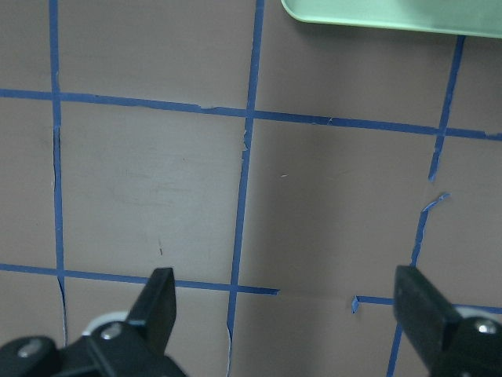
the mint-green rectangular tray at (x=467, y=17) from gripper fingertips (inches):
16.6
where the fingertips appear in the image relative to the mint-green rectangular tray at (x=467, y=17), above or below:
below
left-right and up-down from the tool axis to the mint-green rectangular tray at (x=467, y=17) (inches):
right 8.9, up 6.9
